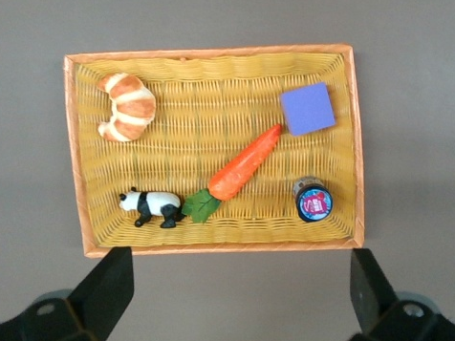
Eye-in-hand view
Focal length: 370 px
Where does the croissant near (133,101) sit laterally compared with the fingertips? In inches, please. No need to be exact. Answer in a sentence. To line the gripper up with the croissant near (133,101), it needs to move 7 inches left.
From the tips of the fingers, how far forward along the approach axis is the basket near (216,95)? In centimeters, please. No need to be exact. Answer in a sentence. The approach depth from the fingertips to the basket near (216,95) is about 41 centimeters.
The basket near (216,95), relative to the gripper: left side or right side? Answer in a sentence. The lateral correction needed for the basket near (216,95) is to the left.
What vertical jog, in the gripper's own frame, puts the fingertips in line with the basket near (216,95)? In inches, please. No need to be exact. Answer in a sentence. The gripper's vertical error to the basket near (216,95), expressed in its own frame, is 3 inches up.
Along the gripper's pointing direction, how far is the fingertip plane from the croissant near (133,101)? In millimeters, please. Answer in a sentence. Along the tool axis, the croissant near (133,101) sits beyond the tool tip by 358 millimeters.
